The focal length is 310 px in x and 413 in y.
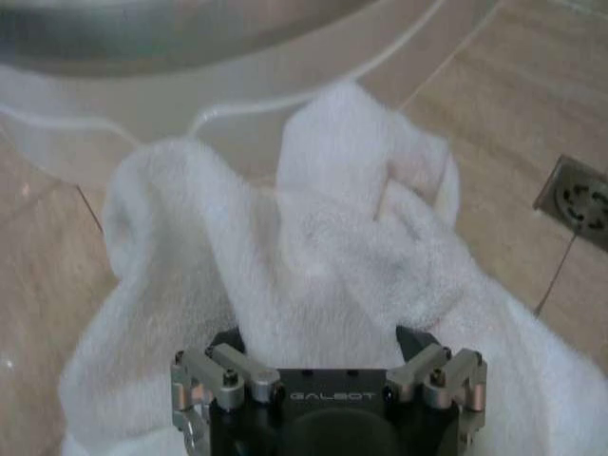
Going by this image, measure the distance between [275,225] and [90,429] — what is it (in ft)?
0.43

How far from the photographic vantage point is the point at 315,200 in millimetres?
205

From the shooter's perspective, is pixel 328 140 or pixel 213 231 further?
pixel 328 140

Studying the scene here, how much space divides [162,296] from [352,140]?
0.15m

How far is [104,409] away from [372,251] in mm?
163

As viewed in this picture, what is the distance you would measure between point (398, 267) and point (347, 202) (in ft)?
0.16

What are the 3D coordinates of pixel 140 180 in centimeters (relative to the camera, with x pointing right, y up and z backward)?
(-9.8, 2.3, -17.7)

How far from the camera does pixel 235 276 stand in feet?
0.56

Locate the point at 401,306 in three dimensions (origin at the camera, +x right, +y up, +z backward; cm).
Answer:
(5.6, -3.3, -18.7)

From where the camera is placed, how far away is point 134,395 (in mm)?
167

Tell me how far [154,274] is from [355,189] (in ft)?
0.43

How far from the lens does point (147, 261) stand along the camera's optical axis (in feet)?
0.54

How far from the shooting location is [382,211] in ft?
0.70

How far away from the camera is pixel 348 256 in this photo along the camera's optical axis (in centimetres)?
19.1

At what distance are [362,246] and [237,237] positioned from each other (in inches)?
2.99

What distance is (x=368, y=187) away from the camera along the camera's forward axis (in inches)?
8.39

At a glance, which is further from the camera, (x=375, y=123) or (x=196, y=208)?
(x=375, y=123)

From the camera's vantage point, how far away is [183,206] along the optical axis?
183mm

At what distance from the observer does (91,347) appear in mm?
157

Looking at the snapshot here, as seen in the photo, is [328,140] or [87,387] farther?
[328,140]

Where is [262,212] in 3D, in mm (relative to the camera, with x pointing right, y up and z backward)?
(-28, 10, -188)
